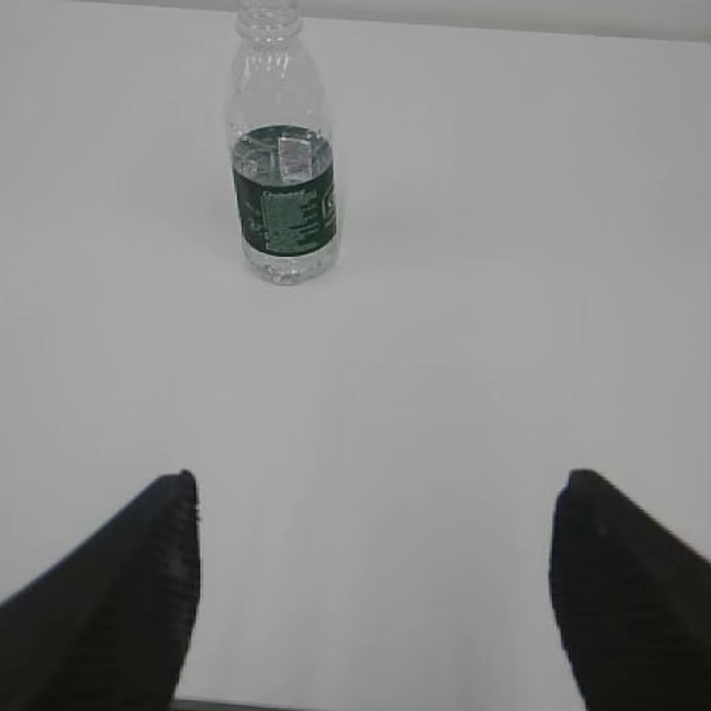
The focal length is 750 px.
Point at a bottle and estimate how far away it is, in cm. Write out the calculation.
Pixel: (277, 123)
Edge pixels: (230, 146), (330, 134)
Size in pixels = √((330 − 230)² + (146 − 134)²) = 101 px
True size ≈ 5.6 cm
Distance from the camera = focal length × true size ÷ size in pixels = 750 × 5.6 ÷ 101 = 41.6 cm
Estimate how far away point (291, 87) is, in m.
0.394
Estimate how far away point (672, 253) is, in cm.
49.7
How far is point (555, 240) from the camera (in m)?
0.502
